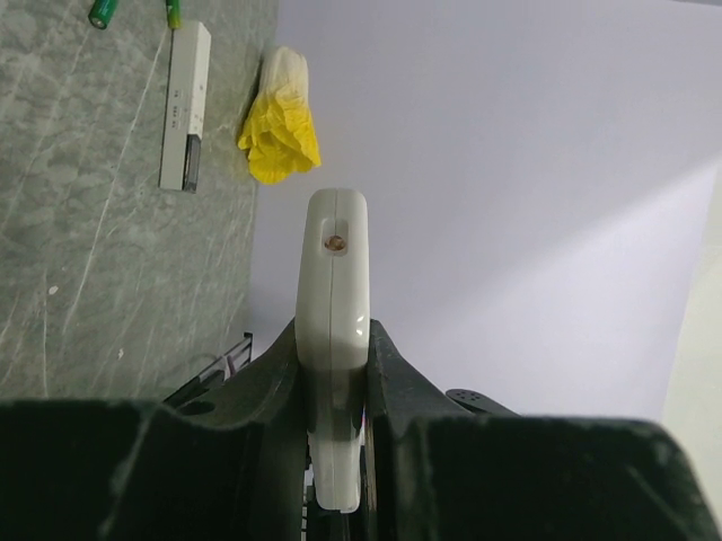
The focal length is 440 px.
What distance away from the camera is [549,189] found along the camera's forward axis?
2.742 feet

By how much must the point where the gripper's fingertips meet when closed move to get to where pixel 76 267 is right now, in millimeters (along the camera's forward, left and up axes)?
(144, 184, 22)

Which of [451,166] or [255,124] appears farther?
[451,166]

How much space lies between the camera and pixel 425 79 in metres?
0.812

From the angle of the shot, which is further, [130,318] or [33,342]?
[130,318]

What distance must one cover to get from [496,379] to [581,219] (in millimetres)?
351

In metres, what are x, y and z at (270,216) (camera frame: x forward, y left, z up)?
(0.813, 0.164, 0.104)

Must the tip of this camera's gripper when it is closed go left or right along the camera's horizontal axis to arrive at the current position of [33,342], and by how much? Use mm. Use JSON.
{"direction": "left", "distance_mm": 189}

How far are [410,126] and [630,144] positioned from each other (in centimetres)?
42.4

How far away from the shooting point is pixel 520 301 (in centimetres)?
85.4

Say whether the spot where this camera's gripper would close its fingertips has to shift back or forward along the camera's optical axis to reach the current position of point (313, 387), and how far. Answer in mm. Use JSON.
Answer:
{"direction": "back", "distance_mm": 41}

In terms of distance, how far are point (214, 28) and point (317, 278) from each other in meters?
0.496

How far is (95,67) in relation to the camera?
289mm

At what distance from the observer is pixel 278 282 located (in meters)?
0.822

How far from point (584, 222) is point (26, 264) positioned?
86.8 cm

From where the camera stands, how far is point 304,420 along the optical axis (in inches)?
4.19

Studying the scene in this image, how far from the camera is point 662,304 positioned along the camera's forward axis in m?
0.870

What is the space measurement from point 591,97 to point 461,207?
322mm

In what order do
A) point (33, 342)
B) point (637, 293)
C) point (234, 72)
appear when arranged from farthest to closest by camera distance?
point (637, 293), point (234, 72), point (33, 342)

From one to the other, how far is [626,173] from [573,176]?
105mm

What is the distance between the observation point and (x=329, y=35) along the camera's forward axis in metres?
0.805

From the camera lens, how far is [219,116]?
53.7 centimetres

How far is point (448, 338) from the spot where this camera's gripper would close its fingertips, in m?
0.733

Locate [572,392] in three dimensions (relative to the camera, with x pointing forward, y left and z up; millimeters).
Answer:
(880, -427, -240)

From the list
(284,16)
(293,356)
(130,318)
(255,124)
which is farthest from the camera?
(284,16)

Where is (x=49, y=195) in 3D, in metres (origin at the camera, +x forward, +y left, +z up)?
(0.261, 0.185, 0.047)
